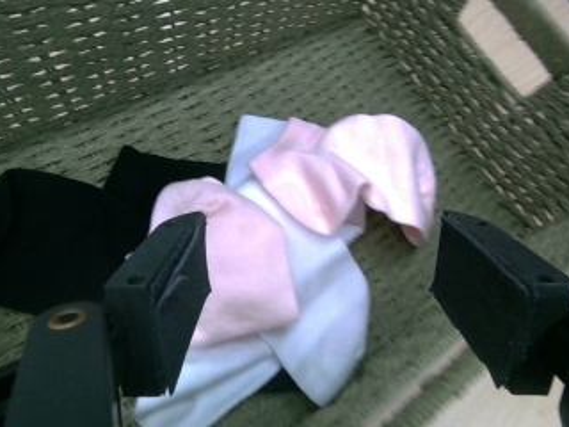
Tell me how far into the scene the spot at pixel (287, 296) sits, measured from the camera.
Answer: Somewhere near 21 cm.
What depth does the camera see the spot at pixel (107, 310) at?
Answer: 7 cm.
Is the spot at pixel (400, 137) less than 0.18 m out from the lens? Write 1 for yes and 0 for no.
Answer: 0
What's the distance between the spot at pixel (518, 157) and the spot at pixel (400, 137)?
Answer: About 11 cm.
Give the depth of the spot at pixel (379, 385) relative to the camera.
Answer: 19 cm from the camera.
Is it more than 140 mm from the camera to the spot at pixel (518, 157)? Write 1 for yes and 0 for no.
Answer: 1
